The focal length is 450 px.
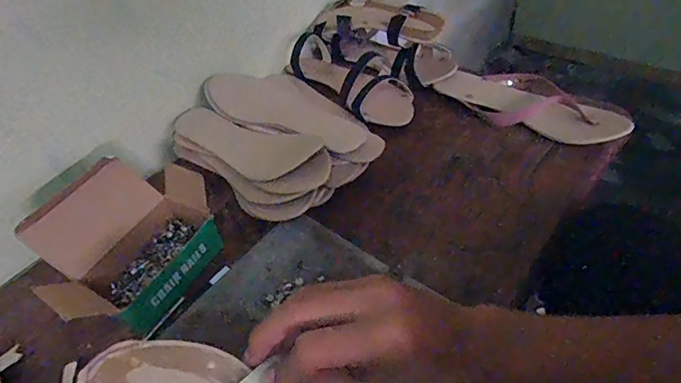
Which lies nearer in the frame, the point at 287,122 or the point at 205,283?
the point at 205,283

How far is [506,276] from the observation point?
1.482 feet

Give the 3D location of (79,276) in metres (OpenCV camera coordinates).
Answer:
(-0.250, 0.081, 0.435)

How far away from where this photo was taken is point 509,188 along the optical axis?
0.492 metres

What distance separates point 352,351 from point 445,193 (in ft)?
0.990

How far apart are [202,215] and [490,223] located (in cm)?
30.0

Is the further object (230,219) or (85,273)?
(230,219)

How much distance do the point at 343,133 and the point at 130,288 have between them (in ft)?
0.895

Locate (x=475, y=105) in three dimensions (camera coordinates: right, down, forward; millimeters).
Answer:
(170, -108, 570)

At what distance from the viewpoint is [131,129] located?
55.5cm

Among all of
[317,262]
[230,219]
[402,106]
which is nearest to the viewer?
[317,262]

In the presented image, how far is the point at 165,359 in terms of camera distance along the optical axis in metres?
0.260

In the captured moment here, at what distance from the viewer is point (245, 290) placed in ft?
1.419

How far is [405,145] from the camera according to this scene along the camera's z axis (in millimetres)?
545

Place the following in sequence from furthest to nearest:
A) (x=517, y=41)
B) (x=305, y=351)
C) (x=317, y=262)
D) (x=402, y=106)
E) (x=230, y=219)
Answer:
(x=517, y=41) > (x=402, y=106) > (x=230, y=219) > (x=317, y=262) > (x=305, y=351)

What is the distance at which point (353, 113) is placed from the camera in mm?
589

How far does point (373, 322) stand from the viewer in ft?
0.779

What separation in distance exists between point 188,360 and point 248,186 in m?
0.249

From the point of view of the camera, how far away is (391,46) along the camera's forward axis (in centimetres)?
59.9

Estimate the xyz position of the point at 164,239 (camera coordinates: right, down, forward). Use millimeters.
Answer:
(-188, 51, 486)

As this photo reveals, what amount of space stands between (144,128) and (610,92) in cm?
122.0

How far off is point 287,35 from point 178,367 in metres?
0.517

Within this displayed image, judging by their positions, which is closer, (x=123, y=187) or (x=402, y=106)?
(x=123, y=187)
